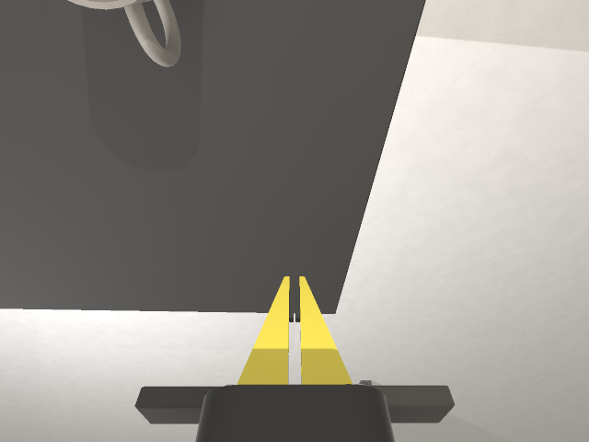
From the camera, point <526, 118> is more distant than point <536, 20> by 16.7 cm.
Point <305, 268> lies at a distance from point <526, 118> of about 97.2 cm.
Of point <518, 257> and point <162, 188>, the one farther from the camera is point <518, 257>.
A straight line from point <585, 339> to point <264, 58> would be 257.0 cm long.
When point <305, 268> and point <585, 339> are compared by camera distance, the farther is point <585, 339>.
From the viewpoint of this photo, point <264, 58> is 25.7 cm away.
